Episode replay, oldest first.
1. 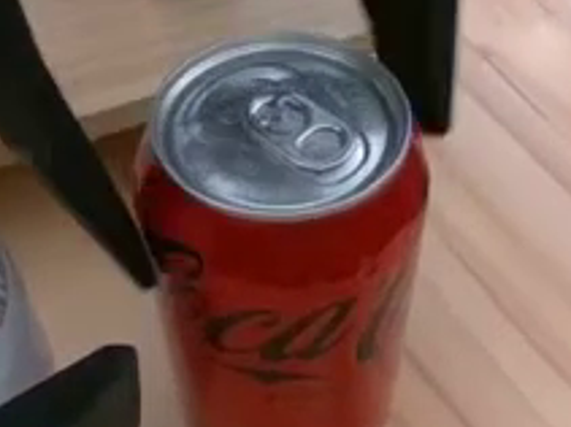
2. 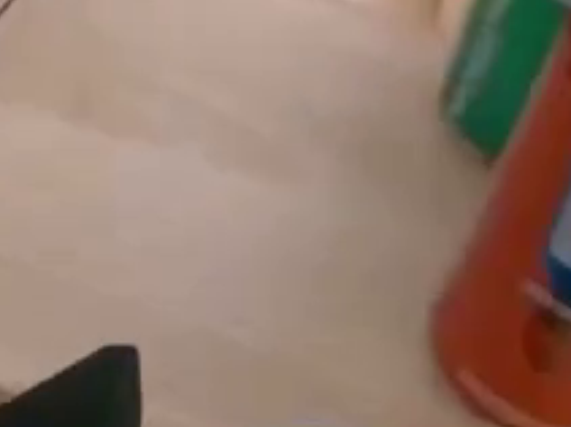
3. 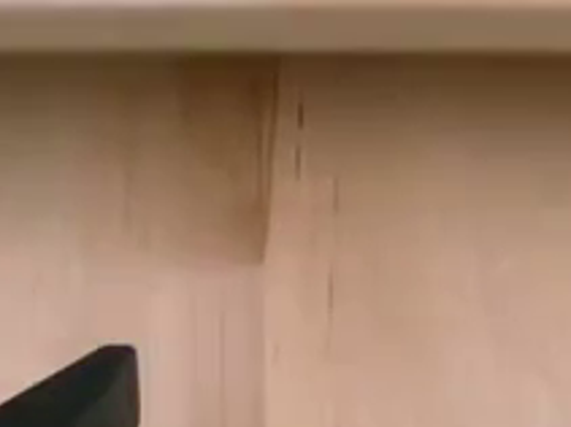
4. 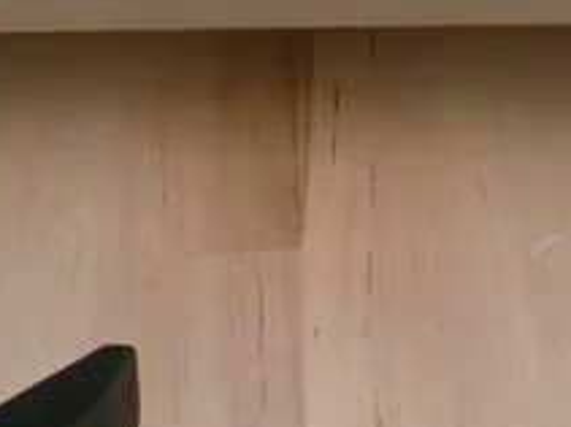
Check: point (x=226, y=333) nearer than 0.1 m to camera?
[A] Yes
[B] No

[B]

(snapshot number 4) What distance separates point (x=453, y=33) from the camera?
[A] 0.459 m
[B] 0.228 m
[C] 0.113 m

[B]

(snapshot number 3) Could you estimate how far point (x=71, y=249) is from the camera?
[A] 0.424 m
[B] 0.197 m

[B]

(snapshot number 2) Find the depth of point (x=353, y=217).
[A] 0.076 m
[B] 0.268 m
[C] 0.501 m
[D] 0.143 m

[B]

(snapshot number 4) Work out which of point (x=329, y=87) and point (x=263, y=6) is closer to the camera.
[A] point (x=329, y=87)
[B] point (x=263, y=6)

[B]

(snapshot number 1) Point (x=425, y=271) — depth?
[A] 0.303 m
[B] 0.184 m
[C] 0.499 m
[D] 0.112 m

[A]

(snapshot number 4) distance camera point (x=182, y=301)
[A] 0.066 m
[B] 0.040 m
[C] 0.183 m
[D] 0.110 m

[C]

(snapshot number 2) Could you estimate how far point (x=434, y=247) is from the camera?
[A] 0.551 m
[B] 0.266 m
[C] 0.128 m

[B]

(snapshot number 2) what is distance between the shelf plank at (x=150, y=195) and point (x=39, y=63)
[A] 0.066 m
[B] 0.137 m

[A]

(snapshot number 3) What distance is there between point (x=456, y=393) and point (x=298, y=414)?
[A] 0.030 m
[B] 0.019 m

[A]

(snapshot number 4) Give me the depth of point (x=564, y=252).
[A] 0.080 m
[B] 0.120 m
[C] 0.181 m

[C]

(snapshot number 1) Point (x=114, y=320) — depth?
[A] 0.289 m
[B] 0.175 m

[A]

